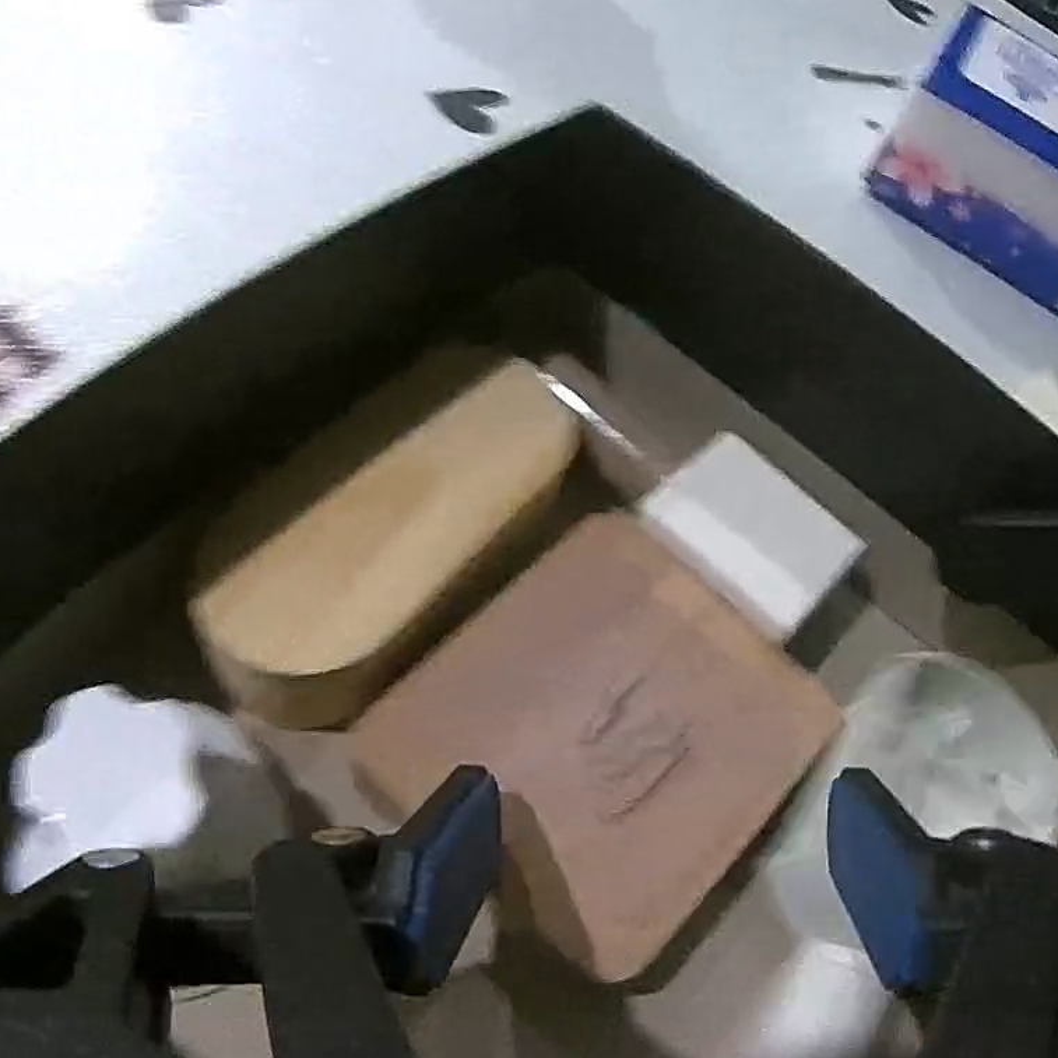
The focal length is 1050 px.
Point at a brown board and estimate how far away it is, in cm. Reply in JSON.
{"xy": [615, 717], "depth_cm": 18.4}
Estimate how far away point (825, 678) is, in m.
0.219
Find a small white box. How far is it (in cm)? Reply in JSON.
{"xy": [755, 535], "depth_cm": 20.9}
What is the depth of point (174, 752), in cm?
13.6
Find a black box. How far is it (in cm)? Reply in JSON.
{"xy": [772, 241], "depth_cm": 19.4}
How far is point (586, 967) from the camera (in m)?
0.159
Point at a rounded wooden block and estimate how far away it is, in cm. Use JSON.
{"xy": [392, 563], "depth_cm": 17.7}
